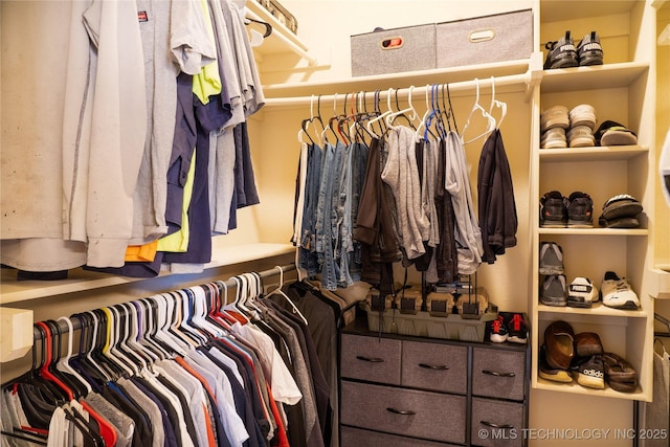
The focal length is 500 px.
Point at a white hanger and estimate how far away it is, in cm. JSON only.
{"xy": [66, 359], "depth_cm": 148.4}
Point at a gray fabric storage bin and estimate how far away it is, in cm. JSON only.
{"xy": [485, 39], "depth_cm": 238.4}
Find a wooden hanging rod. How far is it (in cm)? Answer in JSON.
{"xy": [405, 91], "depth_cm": 239.6}
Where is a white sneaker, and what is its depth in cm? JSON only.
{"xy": [618, 292], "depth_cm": 227.4}
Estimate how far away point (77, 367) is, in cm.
149.9
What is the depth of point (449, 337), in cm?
241.9
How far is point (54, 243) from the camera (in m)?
1.393
